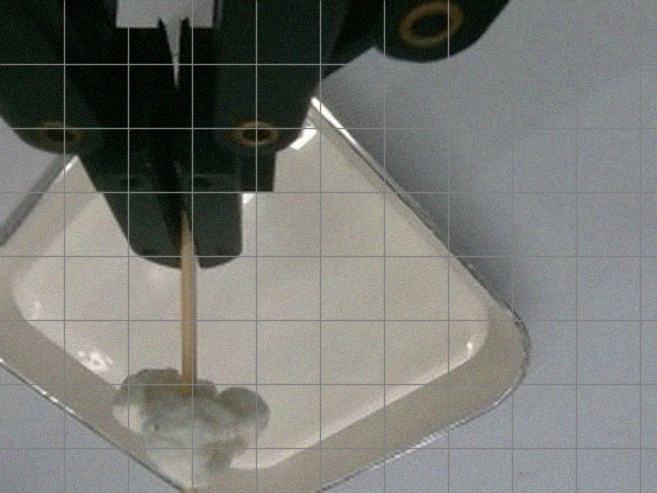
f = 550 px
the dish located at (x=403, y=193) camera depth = 14.9 cm.
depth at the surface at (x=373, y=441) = 21.0 cm.
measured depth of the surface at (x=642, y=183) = 16.7 cm.
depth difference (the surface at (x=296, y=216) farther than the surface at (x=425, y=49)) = 11.3 cm.
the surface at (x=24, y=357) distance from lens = 19.3 cm.
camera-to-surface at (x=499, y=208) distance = 17.2 cm.
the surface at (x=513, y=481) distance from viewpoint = 23.6 cm.
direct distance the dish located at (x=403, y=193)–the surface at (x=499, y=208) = 3.8 cm.
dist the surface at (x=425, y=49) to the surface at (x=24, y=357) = 19.3 cm.
